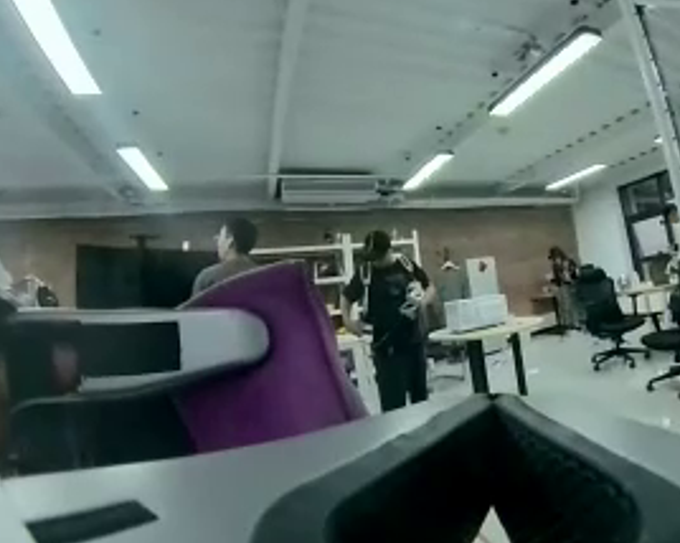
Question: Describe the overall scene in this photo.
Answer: The photo shows an office or lab-like room with a pale ceiling, long bright lights and a brownish back wall. A purple object and dark gripper parts fill much of the foreground, while a few people, desks and black office chairs are visible beyond them.

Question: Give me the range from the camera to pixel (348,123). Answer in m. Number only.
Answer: 3.81

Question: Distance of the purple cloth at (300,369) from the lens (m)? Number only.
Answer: 0.19

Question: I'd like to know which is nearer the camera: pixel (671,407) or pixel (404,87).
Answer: pixel (671,407)

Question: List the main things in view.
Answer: People, desks, office chairs, ceiling lights, shelves, a purple object, a dark gripper

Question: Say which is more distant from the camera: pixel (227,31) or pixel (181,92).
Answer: pixel (181,92)

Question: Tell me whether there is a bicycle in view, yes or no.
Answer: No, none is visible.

